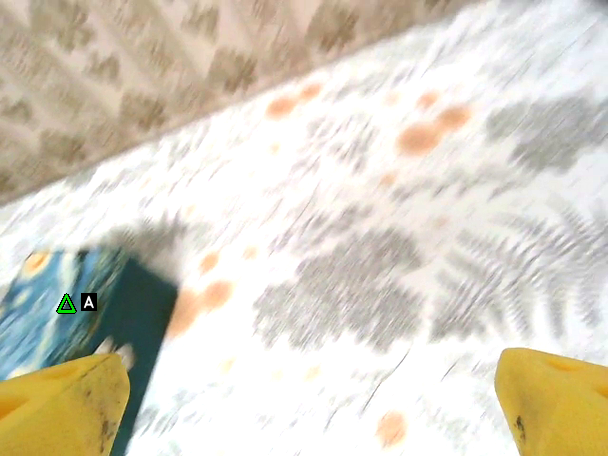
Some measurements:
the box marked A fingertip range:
287 mm
